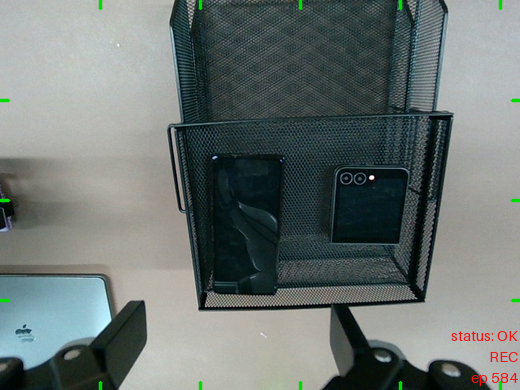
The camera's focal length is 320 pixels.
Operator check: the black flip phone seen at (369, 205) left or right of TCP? right
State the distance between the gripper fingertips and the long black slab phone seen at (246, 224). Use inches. ~6.4 inches
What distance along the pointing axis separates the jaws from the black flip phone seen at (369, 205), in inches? ~5.9 inches
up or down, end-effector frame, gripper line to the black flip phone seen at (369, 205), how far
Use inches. 1.3 inches up
